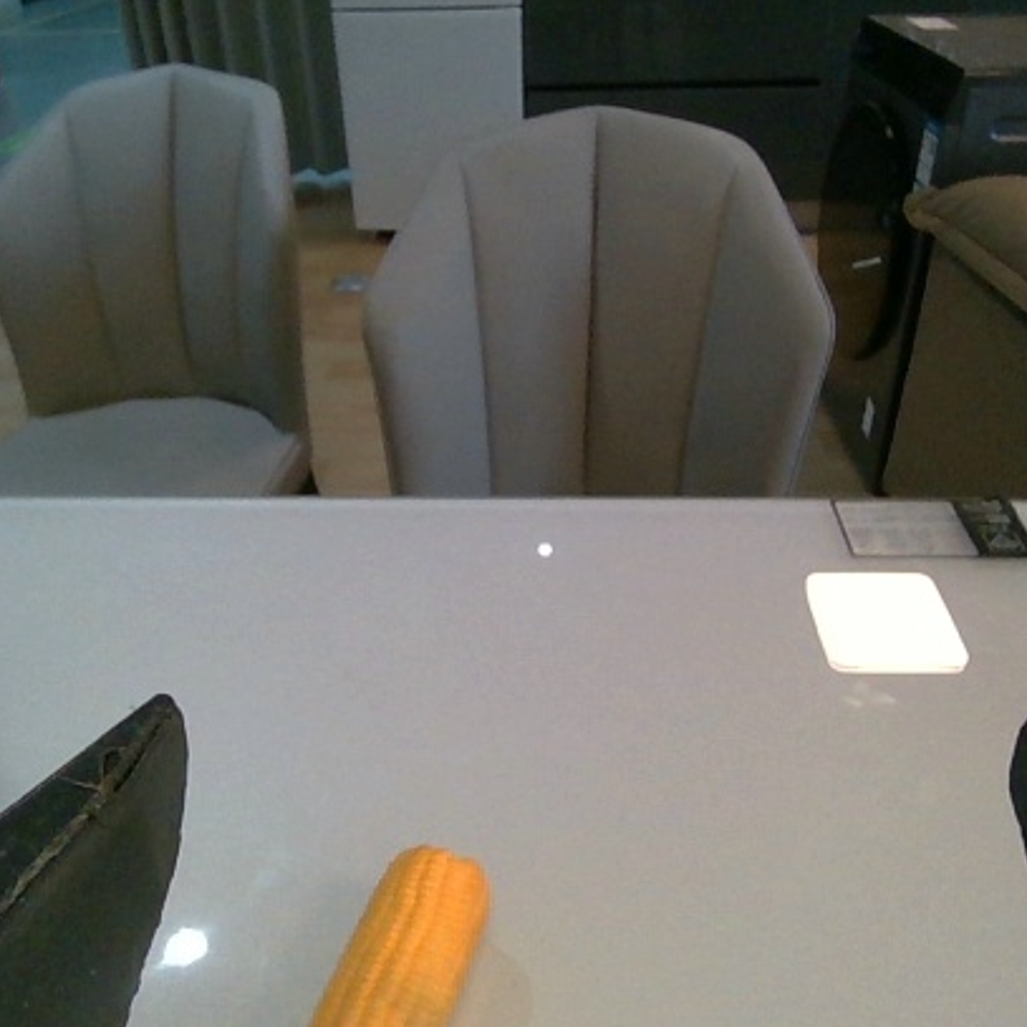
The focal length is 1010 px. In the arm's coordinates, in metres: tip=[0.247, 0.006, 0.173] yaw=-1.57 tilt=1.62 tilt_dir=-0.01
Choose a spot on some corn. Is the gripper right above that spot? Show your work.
Corn: pixel (384, 980)
Spot straight below the gripper: below the image
Gap right in the image ≈ -0.066 m
Gap up in the image ≈ 0.183 m
Image right, in the arm's axes = (cos(yaw), sin(yaw)) = (cos(-1.57), sin(-1.57)) = (0.001, -1.000)
Image up, in the arm's axes = (-sin(yaw), cos(yaw)) = (1.000, 0.001)
Move = gap right × image right + gap up × image up = -0.066 × (0.001, -1.000) + 0.183 × (1.000, 0.001) = (0.183, 0.066) m
Target = tip + move = (0.247, 0.006) + (0.183, 0.066) = (0.430, 0.072) m
Distance to move = √(0.183² + 0.066²) = 0.195 m
Lined up (within 0.02 m)? 0.195 ≥ 0.02, so no
